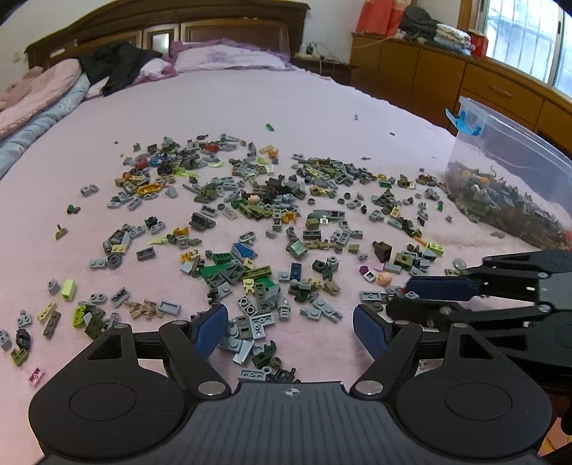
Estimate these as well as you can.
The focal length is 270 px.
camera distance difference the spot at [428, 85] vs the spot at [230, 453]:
1.277 m
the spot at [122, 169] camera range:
0.314 m
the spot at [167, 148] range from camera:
0.358 m
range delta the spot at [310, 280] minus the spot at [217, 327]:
0.077 m
